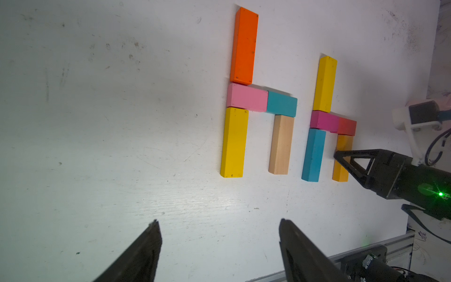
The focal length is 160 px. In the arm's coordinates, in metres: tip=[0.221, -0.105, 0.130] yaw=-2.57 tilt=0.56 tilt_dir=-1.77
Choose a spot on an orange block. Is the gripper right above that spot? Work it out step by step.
Orange block: at (244, 46)
Where the gripper would land: (186, 173)
Error right in the picture ≈ 0.076 m
Error up in the picture ≈ 0.155 m
Picture right, in the arm's axes = (cos(yaw), sin(yaw)) = (cos(-2.57), sin(-2.57)) = (-0.841, -0.541)
Picture up, in the arm's axes = (-sin(yaw), cos(yaw)) = (0.541, -0.841)
Move = error right · picture right + error up · picture up = 0.076 · (-0.841, -0.541) + 0.155 · (0.541, -0.841) = (0.020, -0.171) m
Target = tip + move = (0.221, -0.105) + (0.020, -0.171) = (0.241, -0.276) m
Length of the move = √(0.020² + (-0.171)²) = 0.172 m
Lined up (within 0.02 m)? 0.172 ≥ 0.02, so no
